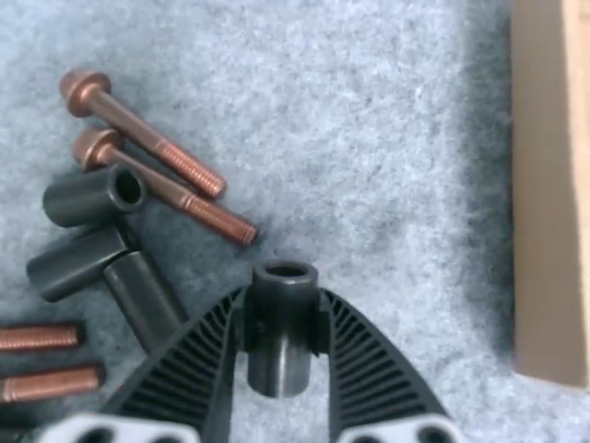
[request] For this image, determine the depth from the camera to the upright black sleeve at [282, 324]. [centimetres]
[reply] roughly 11.4 centimeters
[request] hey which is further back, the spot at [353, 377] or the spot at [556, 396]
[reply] the spot at [556, 396]
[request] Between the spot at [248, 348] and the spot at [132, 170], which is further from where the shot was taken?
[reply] the spot at [132, 170]
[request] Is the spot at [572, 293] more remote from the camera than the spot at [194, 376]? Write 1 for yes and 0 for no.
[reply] 1
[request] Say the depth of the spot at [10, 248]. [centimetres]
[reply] roughly 15.4 centimeters
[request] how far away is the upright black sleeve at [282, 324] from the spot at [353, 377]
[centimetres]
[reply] roughly 3.0 centimeters
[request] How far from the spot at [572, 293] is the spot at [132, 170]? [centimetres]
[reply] roughly 14.1 centimeters
